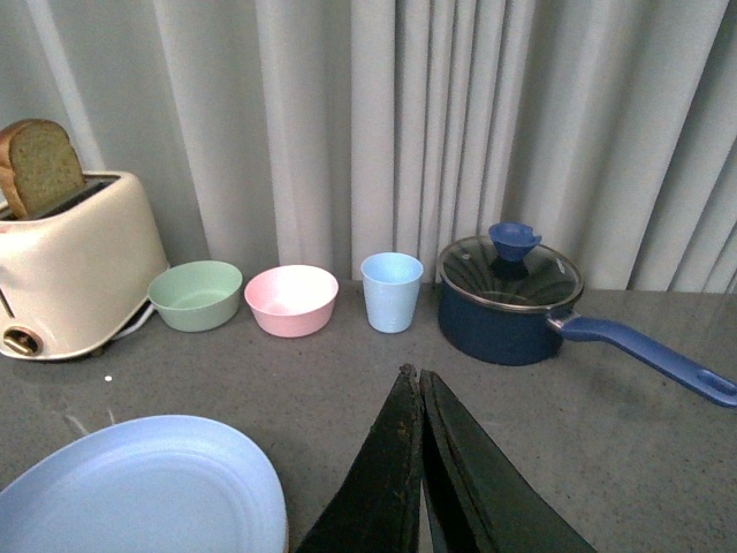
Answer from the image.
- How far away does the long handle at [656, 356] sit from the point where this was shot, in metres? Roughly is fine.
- 0.41 metres.
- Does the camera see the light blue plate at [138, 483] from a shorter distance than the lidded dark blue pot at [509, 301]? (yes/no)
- Yes.
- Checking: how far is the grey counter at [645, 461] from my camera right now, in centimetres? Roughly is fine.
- 42 centimetres.
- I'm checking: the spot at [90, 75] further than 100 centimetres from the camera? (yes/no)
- No.
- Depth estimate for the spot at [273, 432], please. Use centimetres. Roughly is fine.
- 44 centimetres.
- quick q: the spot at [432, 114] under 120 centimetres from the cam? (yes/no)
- Yes.
